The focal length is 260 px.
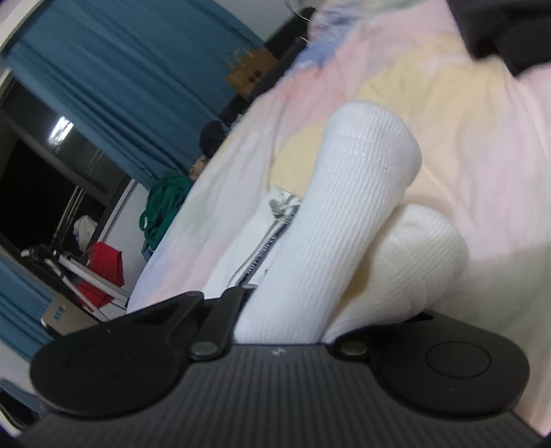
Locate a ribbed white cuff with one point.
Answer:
(344, 214)

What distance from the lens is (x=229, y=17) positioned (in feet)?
4.44

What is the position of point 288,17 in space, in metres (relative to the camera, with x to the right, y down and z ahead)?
(0.045, -1.220, 1.238)

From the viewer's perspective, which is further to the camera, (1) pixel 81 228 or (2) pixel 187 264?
(1) pixel 81 228

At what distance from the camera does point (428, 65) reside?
228 mm

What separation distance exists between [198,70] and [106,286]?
136.3 cm

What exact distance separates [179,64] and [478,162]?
170.1 centimetres

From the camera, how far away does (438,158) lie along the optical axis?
0.570 ft

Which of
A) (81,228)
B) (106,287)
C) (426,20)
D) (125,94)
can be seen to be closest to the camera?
(426,20)

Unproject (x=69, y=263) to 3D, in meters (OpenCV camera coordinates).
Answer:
(-0.998, 0.226, 0.893)

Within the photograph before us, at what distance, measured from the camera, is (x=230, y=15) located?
4.436 feet

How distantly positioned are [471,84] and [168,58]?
1.68 metres

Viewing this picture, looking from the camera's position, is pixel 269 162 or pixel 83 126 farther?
pixel 83 126

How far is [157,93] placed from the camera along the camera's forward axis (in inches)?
53.03

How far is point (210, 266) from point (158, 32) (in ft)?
5.52

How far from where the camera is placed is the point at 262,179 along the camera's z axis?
0.35 m

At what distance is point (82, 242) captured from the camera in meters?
1.85

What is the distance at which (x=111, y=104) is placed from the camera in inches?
47.87
